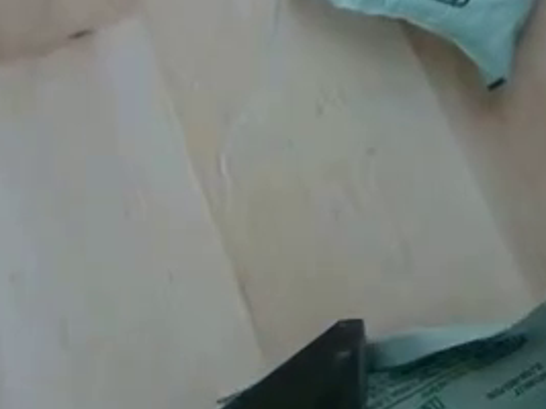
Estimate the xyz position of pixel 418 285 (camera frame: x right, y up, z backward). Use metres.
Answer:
(0.025, -0.014, -0.111)

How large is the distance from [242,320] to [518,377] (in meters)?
0.048

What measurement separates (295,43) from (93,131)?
4.1cm

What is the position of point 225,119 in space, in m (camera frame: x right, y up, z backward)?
(-0.008, 0.016, -0.129)

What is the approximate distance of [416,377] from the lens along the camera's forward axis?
0.345 ft

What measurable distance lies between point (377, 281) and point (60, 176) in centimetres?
6.2

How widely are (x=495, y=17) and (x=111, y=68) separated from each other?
74 millimetres

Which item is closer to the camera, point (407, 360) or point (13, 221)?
point (407, 360)

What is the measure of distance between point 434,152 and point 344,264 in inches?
1.03

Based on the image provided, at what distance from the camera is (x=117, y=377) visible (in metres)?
0.119

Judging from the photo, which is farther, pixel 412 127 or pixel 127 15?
pixel 127 15

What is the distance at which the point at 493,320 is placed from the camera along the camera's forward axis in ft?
0.350

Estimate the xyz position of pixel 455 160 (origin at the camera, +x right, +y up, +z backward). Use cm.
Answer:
(3.3, 0.8, -11.7)

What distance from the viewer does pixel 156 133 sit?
13.1cm

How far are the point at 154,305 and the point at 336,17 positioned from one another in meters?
0.064

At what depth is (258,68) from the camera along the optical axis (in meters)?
0.131

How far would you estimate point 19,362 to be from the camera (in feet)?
0.406

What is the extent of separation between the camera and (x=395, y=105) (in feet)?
0.402

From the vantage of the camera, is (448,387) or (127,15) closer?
(448,387)

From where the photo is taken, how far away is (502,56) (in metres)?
0.114

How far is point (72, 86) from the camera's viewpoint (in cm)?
13.9
